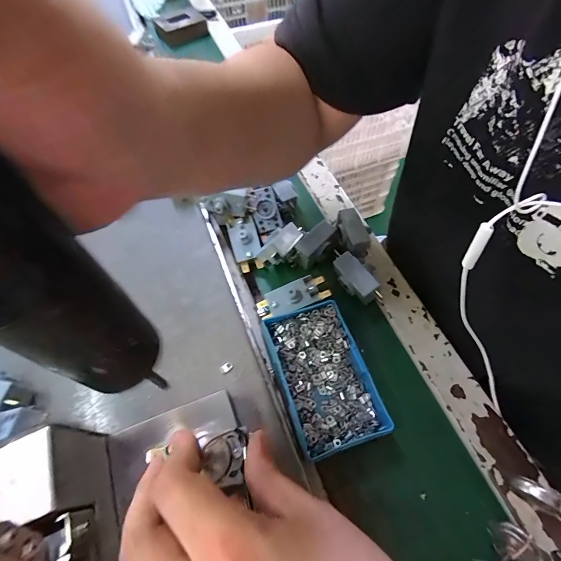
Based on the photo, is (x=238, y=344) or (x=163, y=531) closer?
(x=163, y=531)

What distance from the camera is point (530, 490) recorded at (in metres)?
0.175

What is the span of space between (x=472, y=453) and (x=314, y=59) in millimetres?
315

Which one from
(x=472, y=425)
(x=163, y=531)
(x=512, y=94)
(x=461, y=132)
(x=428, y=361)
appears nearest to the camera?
(x=163, y=531)

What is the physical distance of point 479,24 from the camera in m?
0.179

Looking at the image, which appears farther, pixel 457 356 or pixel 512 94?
pixel 457 356

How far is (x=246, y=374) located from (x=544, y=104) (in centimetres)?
25.1

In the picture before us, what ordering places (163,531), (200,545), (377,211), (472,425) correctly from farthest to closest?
(377,211) > (472,425) > (163,531) > (200,545)

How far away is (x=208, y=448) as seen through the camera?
17.4 cm

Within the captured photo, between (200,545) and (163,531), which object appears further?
(163,531)

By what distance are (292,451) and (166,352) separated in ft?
0.402

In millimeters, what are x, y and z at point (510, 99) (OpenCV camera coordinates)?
(127, -100, 181)

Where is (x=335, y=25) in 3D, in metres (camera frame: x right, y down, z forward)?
(0.037, -0.169, 0.218)

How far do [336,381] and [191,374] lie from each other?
0.119 m

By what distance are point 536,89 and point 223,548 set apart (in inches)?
10.01

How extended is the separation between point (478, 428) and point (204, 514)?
23.1cm

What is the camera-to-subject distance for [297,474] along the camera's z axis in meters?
0.230

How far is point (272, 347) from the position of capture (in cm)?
28.2

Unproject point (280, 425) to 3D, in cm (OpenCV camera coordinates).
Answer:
(0.0, 10.9, 24.6)

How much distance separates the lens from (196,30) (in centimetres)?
57.4

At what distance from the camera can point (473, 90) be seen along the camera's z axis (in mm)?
207

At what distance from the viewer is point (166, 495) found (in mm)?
132

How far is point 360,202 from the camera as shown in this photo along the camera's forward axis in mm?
1164
